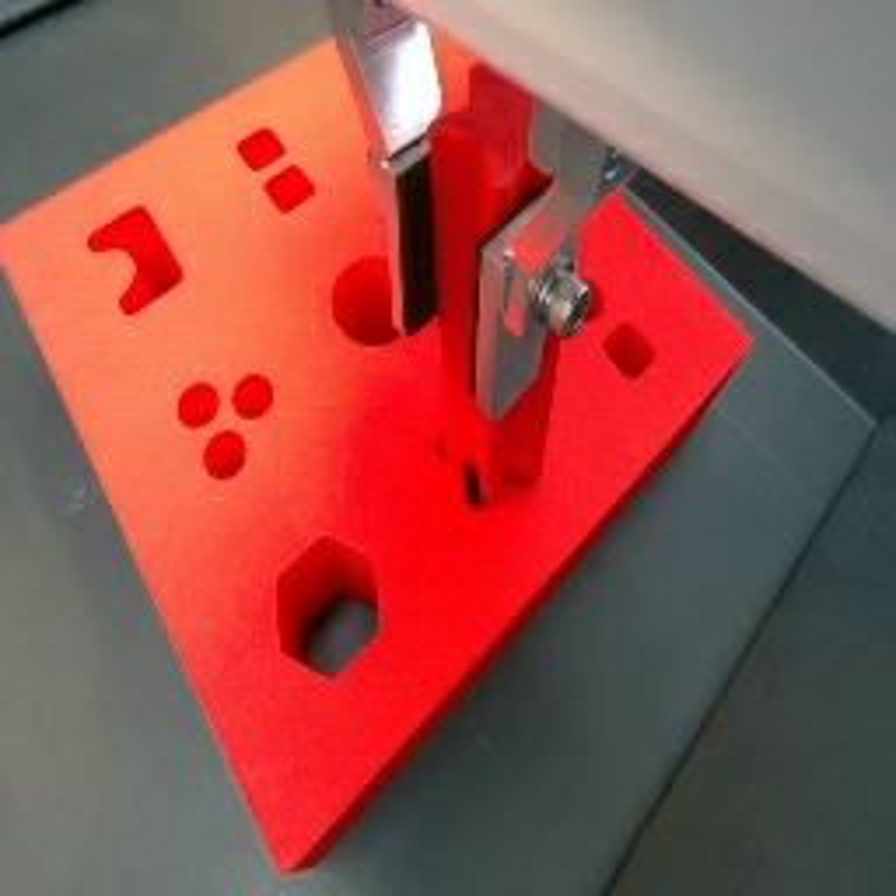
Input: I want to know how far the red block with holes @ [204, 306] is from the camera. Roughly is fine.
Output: ~9 inches
